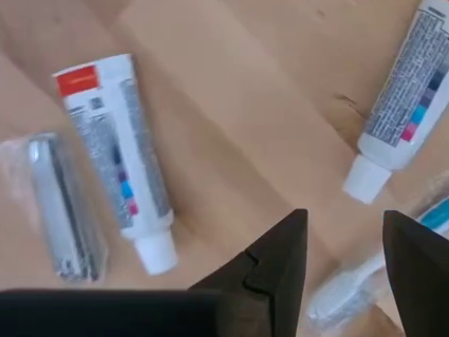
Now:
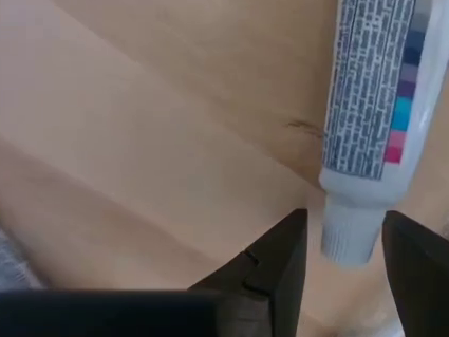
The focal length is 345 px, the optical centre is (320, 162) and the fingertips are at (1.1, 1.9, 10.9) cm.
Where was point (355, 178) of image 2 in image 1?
[381, 141]
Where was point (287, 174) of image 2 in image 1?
[331, 132]
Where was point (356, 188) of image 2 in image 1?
[379, 150]
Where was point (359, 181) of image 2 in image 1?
[383, 144]
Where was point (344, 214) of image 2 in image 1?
[367, 166]
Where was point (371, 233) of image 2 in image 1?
[380, 183]
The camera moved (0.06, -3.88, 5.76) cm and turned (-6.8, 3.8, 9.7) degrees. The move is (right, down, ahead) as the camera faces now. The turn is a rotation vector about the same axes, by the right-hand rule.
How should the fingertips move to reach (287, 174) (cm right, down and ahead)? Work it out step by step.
In image 1: (331, 132)
Lens distortion: small
Corrected for the turn = (331, 132) rotated by (6.8, -3.8, -9.7) degrees = (299, 91)
Shift in y = 91 − 174 = -83 px
Pixels from centre = 91 − 162 = -71 px
Depth = (focal length × move down − pixels from centre × move ahead) ÷ shift = (345 × (-3.88) − (-71) × 5.76) ÷ (-83) = (-1338.6 − (-408.96)) ÷ (-83) = -929.64 ÷ (-83) = 11.2 cm
Right of the camera = (x − centre x) × depth ÷ focal length = (287 − 320) × 11.2 ÷ 345 = -1.1 cm
Down from the camera = (y − centre y) × depth ÷ focal length = (174 − 162) × 11.2 ÷ 345 = 0.4 cm
From the fingertips = (right, down, depth) − fingertips = (-1.1, 0.4, 11.2) − (1.1, 1.9, 10.9) = (-2.2, -1.5, 0.3) cm
Between the fingers? maybe
